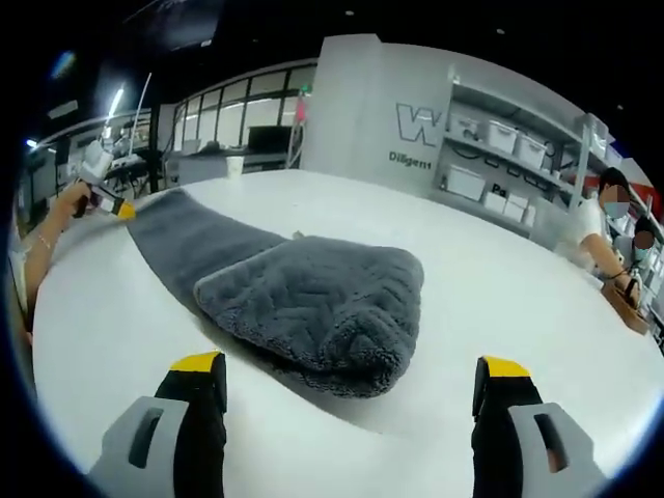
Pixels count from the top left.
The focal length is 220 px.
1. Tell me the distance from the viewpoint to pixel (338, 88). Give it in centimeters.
Close to 213.6 cm.
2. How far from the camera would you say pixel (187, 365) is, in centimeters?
It's roughly 7.2 cm from the lens.
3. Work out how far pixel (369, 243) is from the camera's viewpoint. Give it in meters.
Maybe 0.369 m.
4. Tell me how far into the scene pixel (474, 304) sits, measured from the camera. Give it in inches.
10.0 in, roughly.
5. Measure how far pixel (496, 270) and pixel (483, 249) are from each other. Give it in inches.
Approximately 4.6 in.
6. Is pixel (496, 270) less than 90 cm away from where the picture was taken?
yep
